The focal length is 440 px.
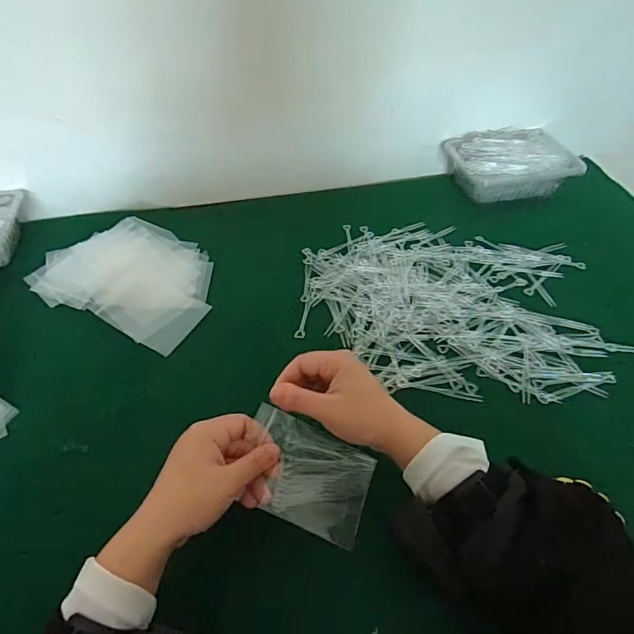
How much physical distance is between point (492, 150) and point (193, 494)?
0.60 m

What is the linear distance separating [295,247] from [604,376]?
1.307ft

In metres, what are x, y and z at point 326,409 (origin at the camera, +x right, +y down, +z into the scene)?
(0.008, 0.074, 0.352)

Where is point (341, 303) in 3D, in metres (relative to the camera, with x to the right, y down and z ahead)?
(0.030, -0.016, 0.538)

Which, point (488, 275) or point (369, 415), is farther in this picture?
point (488, 275)

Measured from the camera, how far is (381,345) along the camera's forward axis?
493 millimetres

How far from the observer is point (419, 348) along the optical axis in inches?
19.12

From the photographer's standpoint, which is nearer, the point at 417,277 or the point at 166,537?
the point at 166,537

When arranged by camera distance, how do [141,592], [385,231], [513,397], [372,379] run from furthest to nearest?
[385,231] > [513,397] > [372,379] > [141,592]

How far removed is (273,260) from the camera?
0.60 meters

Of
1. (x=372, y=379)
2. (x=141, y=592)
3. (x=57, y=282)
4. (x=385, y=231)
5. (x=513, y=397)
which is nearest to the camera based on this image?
(x=141, y=592)

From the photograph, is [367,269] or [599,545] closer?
[599,545]

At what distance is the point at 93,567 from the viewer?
295 millimetres

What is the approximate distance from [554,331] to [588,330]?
4.3 cm

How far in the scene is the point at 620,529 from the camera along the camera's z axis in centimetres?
31.8

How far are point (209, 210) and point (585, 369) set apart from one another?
0.54 m

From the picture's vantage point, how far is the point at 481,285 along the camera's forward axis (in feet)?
1.82

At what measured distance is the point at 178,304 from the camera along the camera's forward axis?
0.54 m

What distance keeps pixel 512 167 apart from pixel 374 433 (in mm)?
478

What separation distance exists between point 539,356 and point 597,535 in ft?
0.65

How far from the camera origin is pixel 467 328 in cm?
50.5

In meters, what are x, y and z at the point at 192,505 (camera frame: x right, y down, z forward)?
(-0.092, 0.139, 0.325)

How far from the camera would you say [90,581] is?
290 mm
